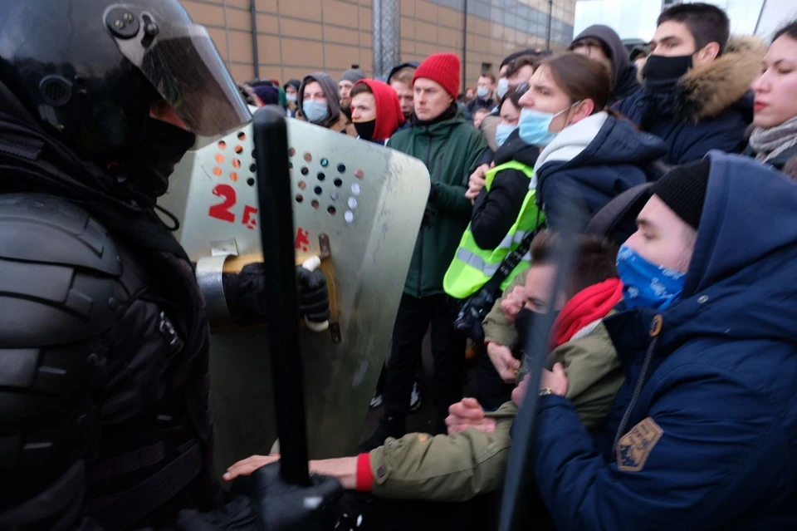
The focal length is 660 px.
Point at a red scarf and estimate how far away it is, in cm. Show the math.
Position in the image: (585, 309)
Edge pixels: (550, 339), (619, 281)
Size in pixels = √((619 − 550)² + (339 − 281)²) = 90 px
Actual size ≈ 20.9 cm
Distance = focal length × actual size ÷ size in pixels = 660 × 20.9 ÷ 90 = 153.3 cm
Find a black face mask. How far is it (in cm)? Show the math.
Position in the image: (158, 157)
Edge pixels: (138, 191), (176, 125)
Size in pixels = √((176 − 138)² + (191 − 125)²) = 76 px
Actual size ≈ 14.9 cm
Distance = focal length × actual size ÷ size in pixels = 660 × 14.9 ÷ 76 = 129.4 cm
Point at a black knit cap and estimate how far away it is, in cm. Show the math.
Position in the image: (685, 190)
Edge pixels: (682, 218), (690, 162)
Size in pixels = √((690 − 682)² + (218 − 162)²) = 57 px
Actual size ≈ 11.0 cm
Distance = focal length × actual size ÷ size in pixels = 660 × 11.0 ÷ 57 = 127.4 cm
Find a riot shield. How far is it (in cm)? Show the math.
Position in the image: (354, 264)
Edge pixels: (311, 456), (316, 127)
Size in pixels = √((316 − 311)² + (456 − 127)²) = 329 px
Actual size ≈ 87.1 cm
Distance = focal length × actual size ÷ size in pixels = 660 × 87.1 ÷ 329 = 174.7 cm
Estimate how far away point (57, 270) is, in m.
0.980
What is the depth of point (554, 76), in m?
2.057
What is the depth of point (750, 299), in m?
1.092
